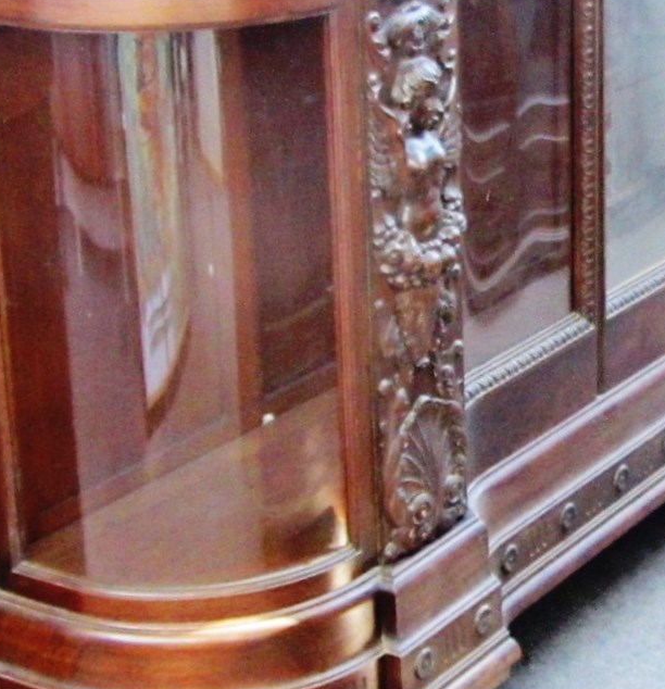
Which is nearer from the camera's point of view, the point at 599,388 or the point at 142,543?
the point at 142,543

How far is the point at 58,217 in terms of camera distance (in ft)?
5.74

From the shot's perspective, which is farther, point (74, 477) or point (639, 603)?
point (639, 603)

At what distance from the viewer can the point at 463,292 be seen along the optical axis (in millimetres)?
2003

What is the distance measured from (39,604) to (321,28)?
0.63 meters

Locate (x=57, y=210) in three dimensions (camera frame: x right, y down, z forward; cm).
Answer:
(-26, -13, 175)

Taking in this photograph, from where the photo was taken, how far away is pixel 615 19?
223 centimetres

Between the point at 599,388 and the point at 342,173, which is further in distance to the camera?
the point at 599,388

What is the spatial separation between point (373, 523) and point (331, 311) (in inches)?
8.7

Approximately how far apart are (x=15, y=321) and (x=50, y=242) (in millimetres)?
85

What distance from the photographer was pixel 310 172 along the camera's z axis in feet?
5.72

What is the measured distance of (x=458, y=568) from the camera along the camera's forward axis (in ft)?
6.30

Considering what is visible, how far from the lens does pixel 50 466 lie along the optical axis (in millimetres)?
1825

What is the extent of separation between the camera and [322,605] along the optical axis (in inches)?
70.6

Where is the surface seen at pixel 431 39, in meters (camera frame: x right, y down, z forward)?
(0.09, -0.29, 1.74)

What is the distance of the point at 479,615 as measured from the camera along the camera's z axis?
6.40 ft

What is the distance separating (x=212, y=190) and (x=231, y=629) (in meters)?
0.42

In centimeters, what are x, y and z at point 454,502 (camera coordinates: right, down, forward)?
(13, 17, 192)

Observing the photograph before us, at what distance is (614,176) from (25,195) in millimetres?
844

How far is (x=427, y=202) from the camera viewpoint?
177 cm

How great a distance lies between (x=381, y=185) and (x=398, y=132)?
0.17 ft
